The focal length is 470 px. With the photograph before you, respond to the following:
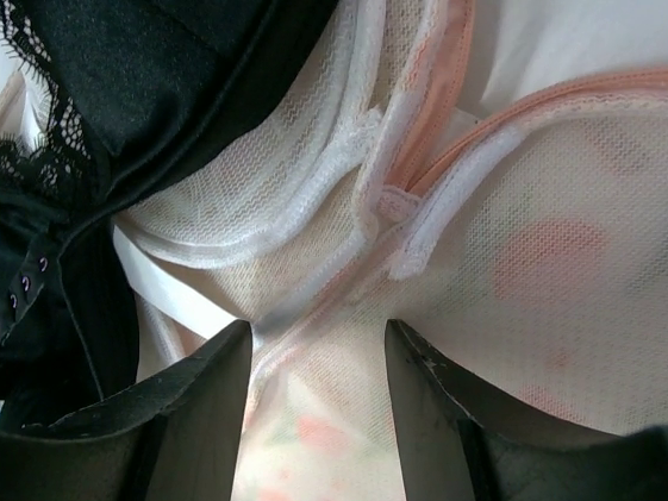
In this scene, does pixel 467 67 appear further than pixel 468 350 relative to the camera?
No

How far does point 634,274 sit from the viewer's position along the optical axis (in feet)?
0.353

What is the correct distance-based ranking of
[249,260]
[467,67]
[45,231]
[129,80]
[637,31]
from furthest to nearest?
[45,231] → [249,260] → [129,80] → [467,67] → [637,31]

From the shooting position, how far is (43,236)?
18.0cm

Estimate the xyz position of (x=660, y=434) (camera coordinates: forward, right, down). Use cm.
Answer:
(3.4, 2.4, 1.4)

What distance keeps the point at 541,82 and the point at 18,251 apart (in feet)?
0.667

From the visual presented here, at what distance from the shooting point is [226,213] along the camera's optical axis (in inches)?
6.25

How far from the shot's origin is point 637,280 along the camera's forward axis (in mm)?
107

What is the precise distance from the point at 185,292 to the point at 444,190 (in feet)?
0.359

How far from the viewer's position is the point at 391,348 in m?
0.138

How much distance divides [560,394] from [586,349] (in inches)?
0.66

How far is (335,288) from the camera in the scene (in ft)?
0.492

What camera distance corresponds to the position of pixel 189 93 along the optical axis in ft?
0.400

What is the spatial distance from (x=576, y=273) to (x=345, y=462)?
11.6 centimetres

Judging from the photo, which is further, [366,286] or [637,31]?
[366,286]

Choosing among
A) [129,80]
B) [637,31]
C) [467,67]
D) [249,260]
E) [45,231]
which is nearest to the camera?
[637,31]

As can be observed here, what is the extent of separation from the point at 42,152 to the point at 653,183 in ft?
0.651

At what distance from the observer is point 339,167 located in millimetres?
130

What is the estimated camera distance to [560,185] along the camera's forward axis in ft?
0.355

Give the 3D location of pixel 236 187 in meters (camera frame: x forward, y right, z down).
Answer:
(0.153, -0.032, -0.020)

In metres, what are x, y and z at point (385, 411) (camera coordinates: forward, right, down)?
(0.169, 0.019, 0.059)

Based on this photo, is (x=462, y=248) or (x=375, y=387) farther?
(x=375, y=387)

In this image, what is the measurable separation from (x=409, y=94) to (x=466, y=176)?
2.4cm
